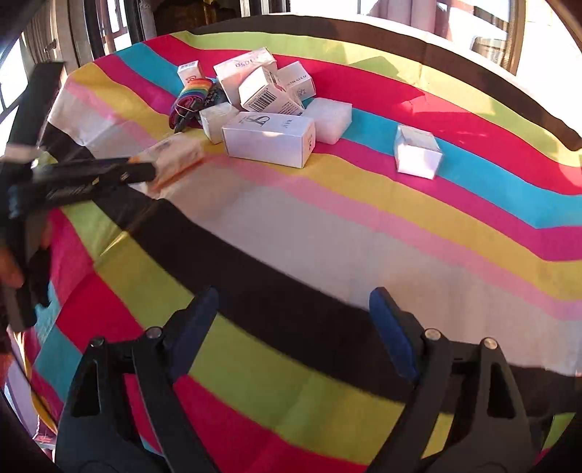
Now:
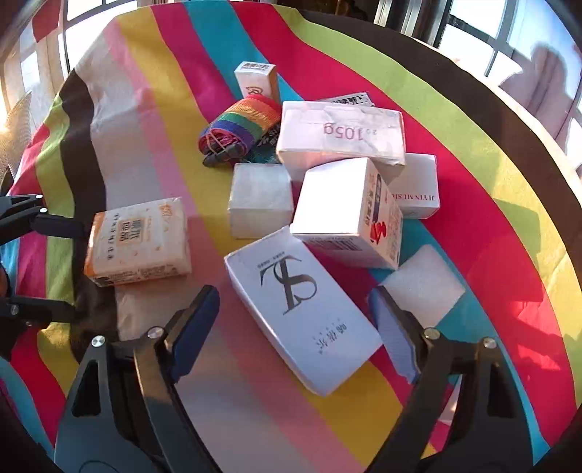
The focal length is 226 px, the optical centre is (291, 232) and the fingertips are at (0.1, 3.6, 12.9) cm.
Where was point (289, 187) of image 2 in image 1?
[232, 106]
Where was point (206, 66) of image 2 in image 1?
[149, 85]
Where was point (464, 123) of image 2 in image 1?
[313, 41]
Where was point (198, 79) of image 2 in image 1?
[147, 94]
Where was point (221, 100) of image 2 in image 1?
[169, 100]
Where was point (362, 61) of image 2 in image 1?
[243, 42]
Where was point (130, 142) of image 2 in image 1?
[120, 143]
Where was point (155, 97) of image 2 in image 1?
[123, 115]
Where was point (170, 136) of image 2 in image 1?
[146, 129]
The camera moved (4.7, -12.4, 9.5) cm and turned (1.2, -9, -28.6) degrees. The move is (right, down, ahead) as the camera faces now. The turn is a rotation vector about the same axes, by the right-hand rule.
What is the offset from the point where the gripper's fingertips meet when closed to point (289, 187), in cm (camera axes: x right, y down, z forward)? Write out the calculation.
Same point in image 1: (232, 106)
Lens distortion: too large to triangulate
Depth by eye ~ 13.4 cm
Right of the camera = (x - centre x) * depth / focal length = (289 - 291) * 13.4 / 226 = -0.1 cm
Down from the camera = (y - centre y) * depth / focal length = (187 - 232) * 13.4 / 226 = -2.7 cm
Offset = (right, down, depth) - fingertips = (-0.1, -2.7, 13.4) - (0.1, 3.6, 12.9) = (-0.2, -6.3, 0.5) cm
If I closed now, would that point be between the fingertips? no
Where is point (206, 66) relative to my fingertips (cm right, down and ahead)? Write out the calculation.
Same point in image 1: (149, 85)
Lens distortion: significant, but it mostly cancels in the depth
Without the rotation = (149, 85) rotated by (-1.2, 9, 28.6) degrees = (272, 61)
Disparity in x = 272 - 206 = 66 px
Pixels from centre = 272 - 291 = -19 px
Depth = (focal length * move right - pixels from centre * move ahead) / disparity = (226 * 4.7 - (-19) * 9.5) / 66 = (1062.2 - (-180.5)) / 66 = 1242.7 / 66 = 18.8 cm
Right of the camera ~ -9.5 cm
Down from the camera ~ -18.6 cm
Offset = (right, down, depth) - fingertips = (-9.5, -18.6, 18.8) - (0.1, 3.6, 12.9) = (-9.6, -22.2, 5.9) cm
If I closed now, would that point be between the fingertips? no
